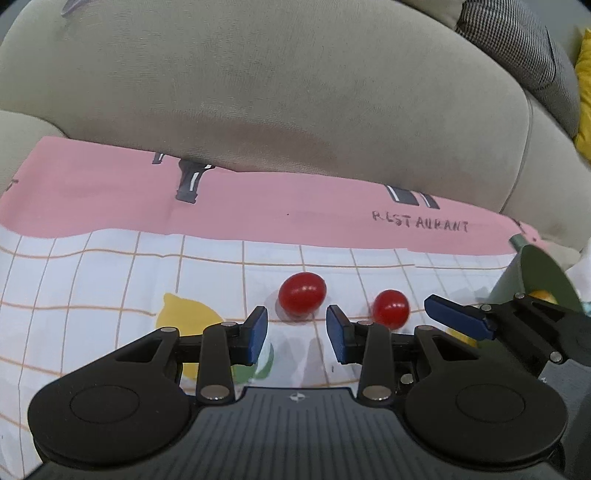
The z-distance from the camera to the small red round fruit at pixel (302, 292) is 0.181 metres.
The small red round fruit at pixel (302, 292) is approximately 0.034 metres in width.
